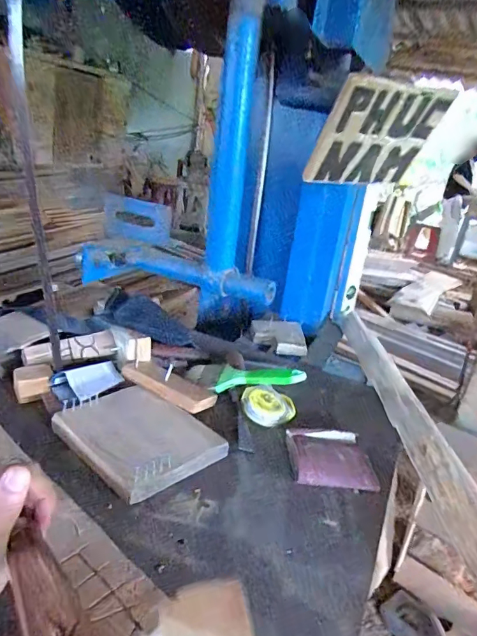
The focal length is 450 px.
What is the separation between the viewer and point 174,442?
54.2cm

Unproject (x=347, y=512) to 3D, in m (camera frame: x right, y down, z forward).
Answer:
(0.125, 0.222, 0.514)

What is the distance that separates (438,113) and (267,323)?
0.49m

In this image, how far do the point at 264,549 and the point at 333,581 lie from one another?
0.07 metres

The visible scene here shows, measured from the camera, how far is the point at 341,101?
0.55 metres

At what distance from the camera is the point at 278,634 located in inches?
15.01

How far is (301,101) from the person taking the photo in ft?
2.40

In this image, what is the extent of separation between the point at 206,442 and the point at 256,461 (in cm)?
7.1

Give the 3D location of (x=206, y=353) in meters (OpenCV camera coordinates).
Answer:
(-0.059, 0.064, 0.820)

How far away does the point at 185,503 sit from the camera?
1.636 feet

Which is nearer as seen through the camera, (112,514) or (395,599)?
(112,514)

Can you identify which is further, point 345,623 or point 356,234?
point 356,234

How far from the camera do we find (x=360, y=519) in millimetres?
506

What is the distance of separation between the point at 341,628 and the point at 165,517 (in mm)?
198

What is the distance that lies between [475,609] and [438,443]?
0.94 m

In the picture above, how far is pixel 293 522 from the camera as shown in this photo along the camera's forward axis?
494 millimetres

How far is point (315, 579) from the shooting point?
430 millimetres

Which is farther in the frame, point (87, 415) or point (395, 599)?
point (395, 599)

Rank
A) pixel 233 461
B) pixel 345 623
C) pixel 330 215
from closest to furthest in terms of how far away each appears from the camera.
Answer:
pixel 345 623 < pixel 233 461 < pixel 330 215

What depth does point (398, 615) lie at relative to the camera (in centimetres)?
117.1

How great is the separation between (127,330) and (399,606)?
41.73 inches

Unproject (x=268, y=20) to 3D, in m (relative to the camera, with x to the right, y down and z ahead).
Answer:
(0.038, -0.378, 0.572)

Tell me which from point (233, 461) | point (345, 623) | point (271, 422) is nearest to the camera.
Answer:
point (345, 623)
